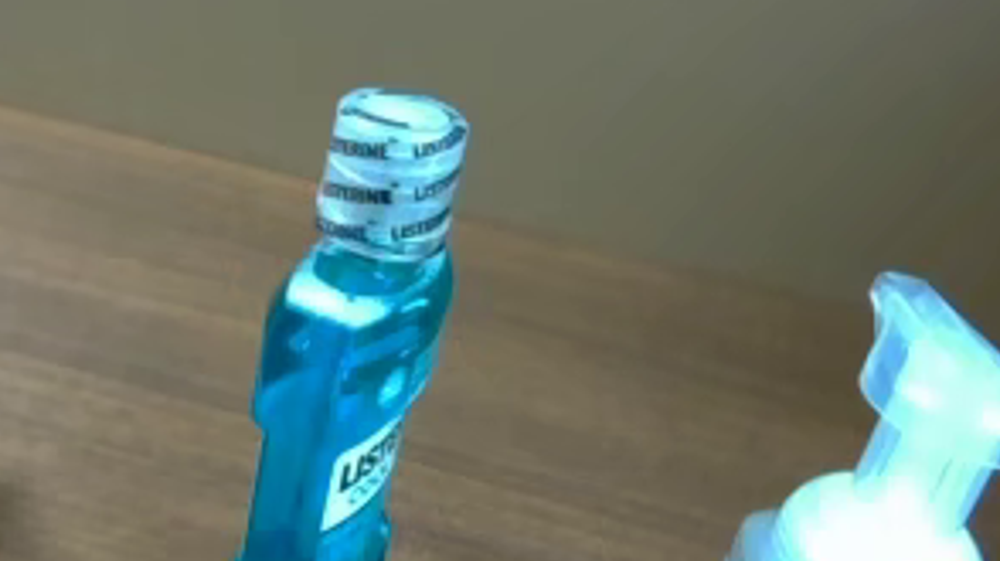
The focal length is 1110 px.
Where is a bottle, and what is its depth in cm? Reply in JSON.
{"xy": [365, 297], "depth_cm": 25.1}
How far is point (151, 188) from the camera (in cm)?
58.7
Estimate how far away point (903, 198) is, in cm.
59.7
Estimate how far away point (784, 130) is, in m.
0.590
